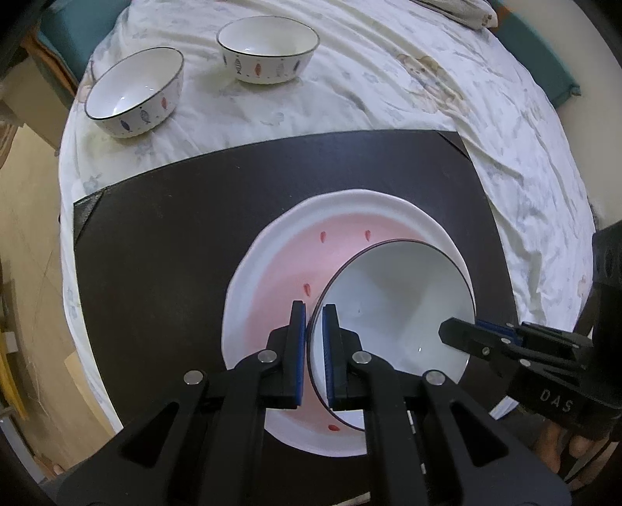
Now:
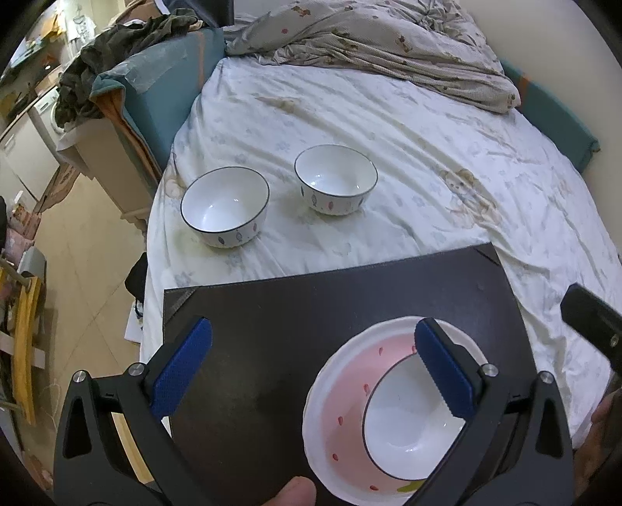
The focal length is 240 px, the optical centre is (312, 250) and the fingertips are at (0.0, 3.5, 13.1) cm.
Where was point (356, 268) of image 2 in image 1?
[290, 138]
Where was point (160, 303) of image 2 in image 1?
[70, 220]
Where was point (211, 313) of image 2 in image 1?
[118, 216]
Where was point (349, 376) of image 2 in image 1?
[283, 270]
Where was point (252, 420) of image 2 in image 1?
[168, 339]
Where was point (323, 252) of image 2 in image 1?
[248, 124]
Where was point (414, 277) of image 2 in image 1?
[365, 151]
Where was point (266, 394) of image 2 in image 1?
[182, 306]
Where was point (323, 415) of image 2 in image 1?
[249, 323]
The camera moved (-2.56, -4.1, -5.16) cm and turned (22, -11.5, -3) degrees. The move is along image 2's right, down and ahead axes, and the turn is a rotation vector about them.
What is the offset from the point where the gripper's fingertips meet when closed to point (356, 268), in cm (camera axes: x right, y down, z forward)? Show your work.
Same point in image 1: (290, 138)
Lens distortion: too large to triangulate
Depth ≈ 28.8 cm
Right of the camera = (x − centre x) × depth / focal length = (356 − 312) × 28.8 / 240 = 5.3 cm
Down from the camera = (y − centre y) × depth / focal length = (268 − 250) × 28.8 / 240 = 2.2 cm
From the fingertips = (right, down, depth) − fingertips = (5.3, 2.2, 28.8) − (0.0, 3.5, 13.1) = (5.3, -1.3, 15.7) cm
Between the fingers? no
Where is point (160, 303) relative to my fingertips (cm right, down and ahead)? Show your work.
Same point in image 1: (70, 220)
Lens distortion: too large to triangulate
Depth ≈ 24.7 cm
Right of the camera ≈ -18.7 cm
Down from the camera ≈ 6.6 cm
From the fingertips = (right, down, depth) − fingertips = (-18.7, 6.6, 24.7) − (0.0, 3.5, 13.1) = (-18.7, 3.1, 11.6) cm
Between the fingers? no
